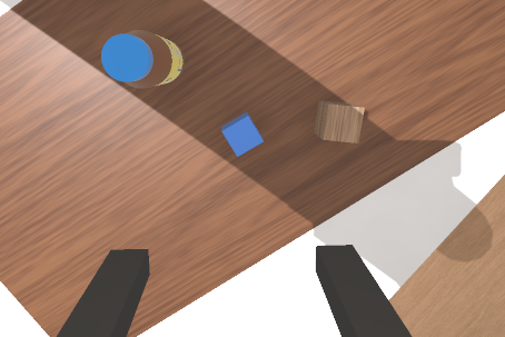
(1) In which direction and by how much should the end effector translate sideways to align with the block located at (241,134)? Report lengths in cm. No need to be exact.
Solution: Right by 1 cm.
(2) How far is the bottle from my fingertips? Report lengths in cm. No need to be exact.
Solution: 14 cm.
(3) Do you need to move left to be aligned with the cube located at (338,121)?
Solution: Nope.
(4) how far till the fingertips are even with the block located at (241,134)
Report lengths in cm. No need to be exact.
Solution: 20 cm.
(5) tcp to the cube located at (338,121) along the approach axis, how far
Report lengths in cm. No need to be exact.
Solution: 20 cm.
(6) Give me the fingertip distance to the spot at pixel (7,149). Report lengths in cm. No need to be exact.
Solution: 33 cm.
